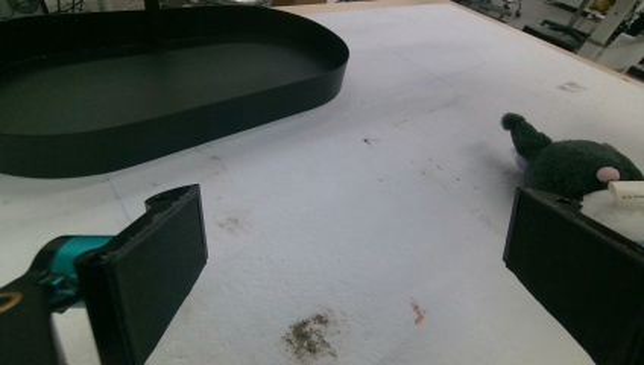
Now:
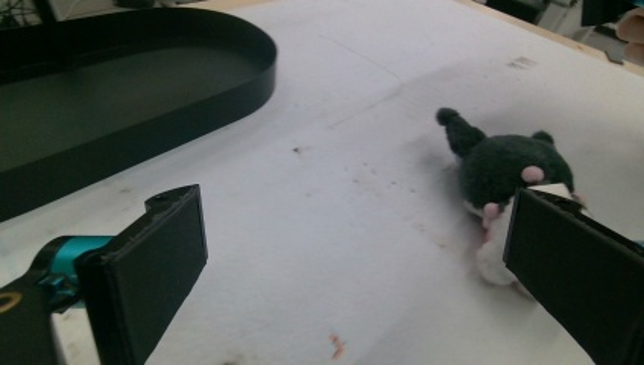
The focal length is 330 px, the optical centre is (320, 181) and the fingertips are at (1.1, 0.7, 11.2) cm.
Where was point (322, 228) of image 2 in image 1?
[396, 211]
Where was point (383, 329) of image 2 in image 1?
[459, 304]
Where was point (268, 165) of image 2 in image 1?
[341, 150]
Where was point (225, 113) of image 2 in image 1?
[298, 102]
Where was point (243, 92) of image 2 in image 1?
[314, 85]
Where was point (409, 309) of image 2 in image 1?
[482, 289]
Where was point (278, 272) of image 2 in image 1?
[359, 243]
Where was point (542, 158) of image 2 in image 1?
[617, 162]
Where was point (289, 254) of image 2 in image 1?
[367, 229]
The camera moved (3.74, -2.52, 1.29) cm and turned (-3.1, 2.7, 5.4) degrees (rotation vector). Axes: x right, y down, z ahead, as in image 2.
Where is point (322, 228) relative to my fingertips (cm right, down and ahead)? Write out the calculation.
Same point in image 1: (396, 211)
Lens distortion: small
Without the rotation = (396, 211) rotated by (3.1, -2.7, -5.4) degrees = (381, 186)
Parallax in x = 381 - 322 = 59 px
Pixels from centre = 381 - 320 = 61 px
Depth = (focal length · move right - pixels from centre · move ahead) / parallax = (330 · 3.74 - 61 · 1.29) / 59 = (1234.2 - 78.69) / 59 = 1155.51 / 59 = 19.6 cm
Right of the camera = (x - centre x) · depth / focal length = (322 - 320) · 19.6 / 330 = 0.1 cm
Down from the camera = (y - centre y) · depth / focal length = (228 - 181) · 19.6 / 330 = 2.8 cm
Offset = (right, down, depth) - fingertips = (0.1, 2.8, 19.6) - (1.1, 0.7, 11.2) = (-1.0, 2.1, 8.4) cm
Between the fingers? no
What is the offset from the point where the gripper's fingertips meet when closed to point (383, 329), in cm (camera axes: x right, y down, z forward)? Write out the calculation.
Same point in image 1: (459, 304)
Lens distortion: small
Without the rotation = (459, 304) rotated by (3.1, -2.7, -5.4) degrees = (449, 270)
Parallax in x = 449 - 383 = 66 px
Pixels from centre = 449 - 320 = 129 px
Depth = (focal length · move right - pixels from centre · move ahead) / parallax = (330 · 3.74 - 129 · 1.29) / 66 = (1234.2 - 166.41) / 66 = 1067.79 / 66 = 16.2 cm
Right of the camera = (x - centre x) · depth / focal length = (383 - 320) · 16.2 / 330 = 3.1 cm
Down from the camera = (y - centre y) · depth / focal length = (329 - 181) · 16.2 / 330 = 7.3 cm
Offset = (right, down, depth) - fingertips = (3.1, 7.3, 16.2) - (1.1, 0.7, 11.2) = (2.0, 6.6, 5.0) cm
Between the fingers? no
